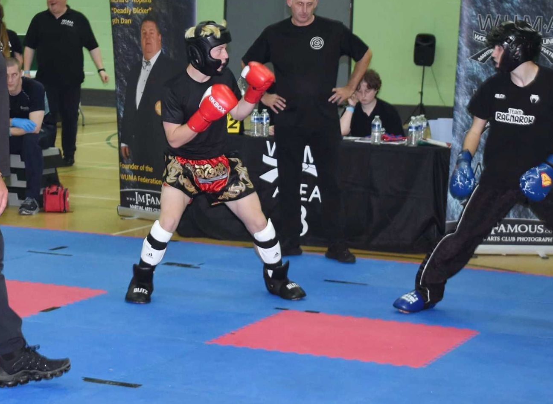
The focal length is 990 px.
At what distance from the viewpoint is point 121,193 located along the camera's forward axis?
28.5ft

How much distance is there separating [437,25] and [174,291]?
12.4m

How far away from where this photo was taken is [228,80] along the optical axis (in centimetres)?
573

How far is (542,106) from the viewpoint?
539 cm

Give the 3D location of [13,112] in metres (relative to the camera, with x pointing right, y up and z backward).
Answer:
(-2.31, 0.78, -8.77)

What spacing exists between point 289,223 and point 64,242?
5.79 ft

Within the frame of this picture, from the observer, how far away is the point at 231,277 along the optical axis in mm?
6650

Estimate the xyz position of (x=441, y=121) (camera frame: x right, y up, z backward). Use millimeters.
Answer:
(1373, 668, -8213)

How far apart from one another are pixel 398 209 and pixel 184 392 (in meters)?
3.56

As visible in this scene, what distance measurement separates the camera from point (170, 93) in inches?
224

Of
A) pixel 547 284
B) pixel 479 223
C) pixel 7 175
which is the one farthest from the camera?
pixel 547 284

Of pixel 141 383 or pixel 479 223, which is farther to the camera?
pixel 479 223

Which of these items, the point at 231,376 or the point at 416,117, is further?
the point at 416,117

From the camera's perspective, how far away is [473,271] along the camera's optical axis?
23.1 ft

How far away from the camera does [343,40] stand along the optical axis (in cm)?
710

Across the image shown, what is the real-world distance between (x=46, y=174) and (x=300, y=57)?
3317mm

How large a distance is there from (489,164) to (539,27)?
2196 mm

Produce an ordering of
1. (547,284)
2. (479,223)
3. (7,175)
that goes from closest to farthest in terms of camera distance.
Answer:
1. (7,175)
2. (479,223)
3. (547,284)

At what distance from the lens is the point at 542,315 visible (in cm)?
582

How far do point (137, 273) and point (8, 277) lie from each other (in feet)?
3.49

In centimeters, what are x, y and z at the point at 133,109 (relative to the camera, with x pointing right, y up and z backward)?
(-119, 77, -831)

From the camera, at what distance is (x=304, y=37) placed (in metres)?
7.03
